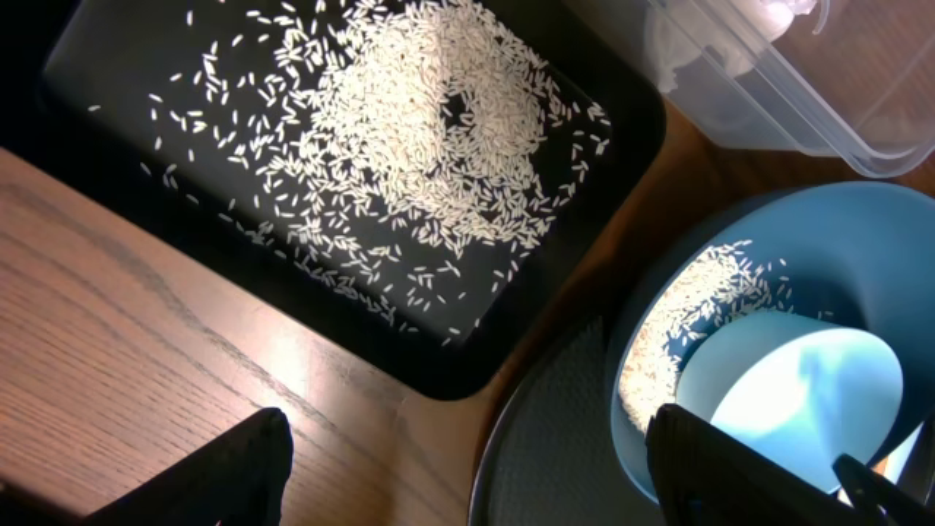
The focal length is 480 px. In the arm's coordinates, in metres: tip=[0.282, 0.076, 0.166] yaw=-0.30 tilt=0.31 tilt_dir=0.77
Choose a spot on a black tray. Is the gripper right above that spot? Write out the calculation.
Black tray: pixel (108, 66)
Going straight down, the gripper lands at: (422, 264)
Gap right in the picture ≈ -0.153 m
Gap up in the picture ≈ 0.101 m
Picture right, in the arm's axes = (cos(yaw), sin(yaw)) = (cos(-0.30), sin(-0.30)) = (0.955, -0.296)
Picture up, in the arm's axes = (-sin(yaw), cos(yaw)) = (0.296, 0.955)
Move = gap right * picture right + gap up * picture up = -0.153 * (0.955, -0.296) + 0.101 * (0.296, 0.955) = (-0.116, 0.142) m
Goal = tip + move = (0.282, 0.076) + (-0.116, 0.142) = (0.166, 0.218) m
Distance to move = sqrt((-0.116)^2 + 0.142^2) = 0.183 m
Lined up (within 0.02 m)? 0.183 >= 0.02, so no
